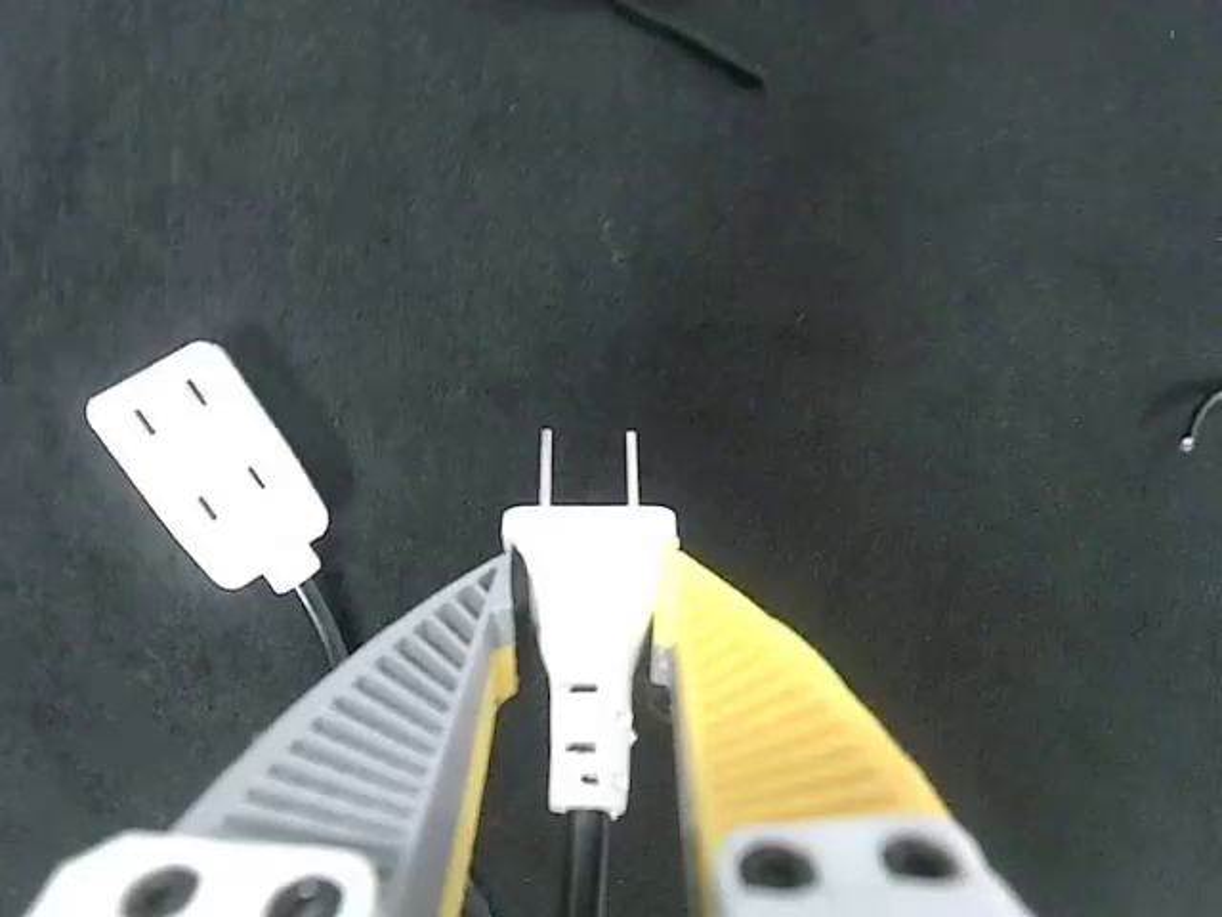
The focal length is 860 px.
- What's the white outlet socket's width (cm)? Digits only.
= 3.1
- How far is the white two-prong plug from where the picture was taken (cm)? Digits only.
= 12.8
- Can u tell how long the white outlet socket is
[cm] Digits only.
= 5.8
